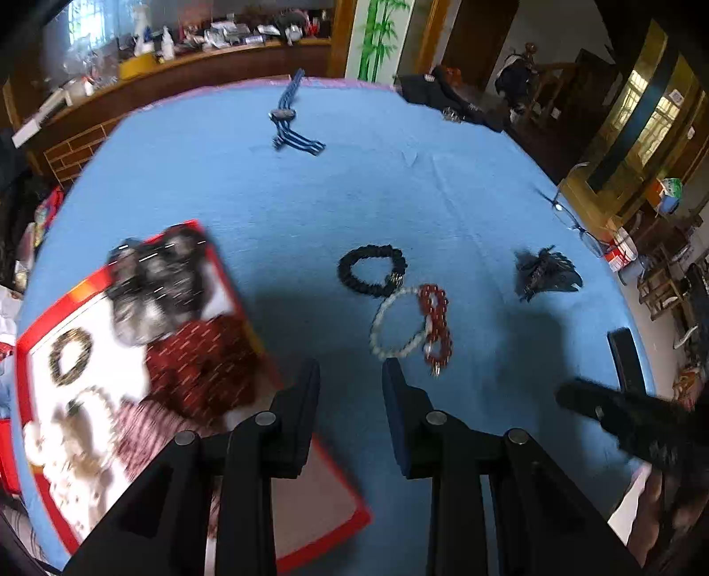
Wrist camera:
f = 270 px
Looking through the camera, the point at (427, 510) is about 0.144 m away.
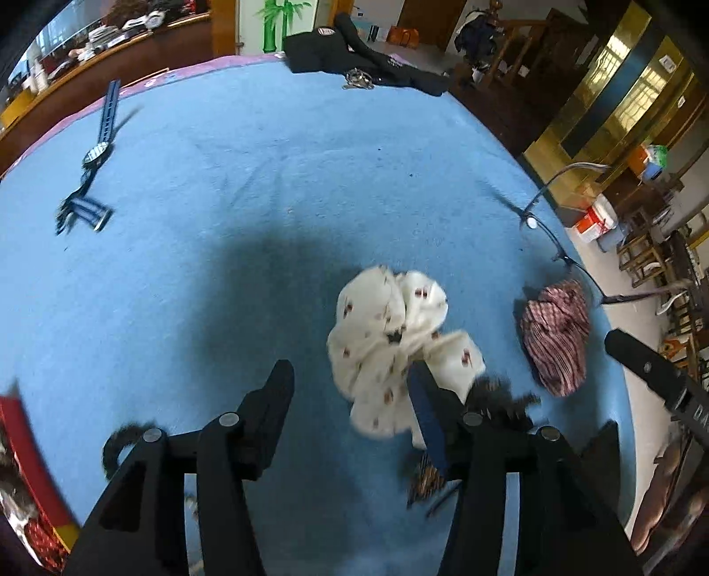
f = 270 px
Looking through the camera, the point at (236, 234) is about 0.170 m away.
